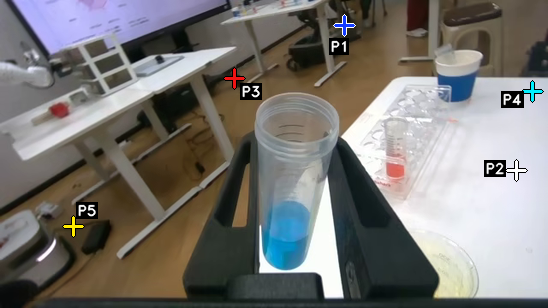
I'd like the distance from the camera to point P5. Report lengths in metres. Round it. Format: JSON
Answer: {"estimate_m": 1.9}
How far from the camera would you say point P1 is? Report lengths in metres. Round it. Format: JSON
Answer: {"estimate_m": 3.4}
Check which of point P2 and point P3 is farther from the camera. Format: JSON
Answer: {"estimate": "point P3"}
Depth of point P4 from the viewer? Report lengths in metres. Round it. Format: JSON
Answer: {"estimate_m": 0.5}
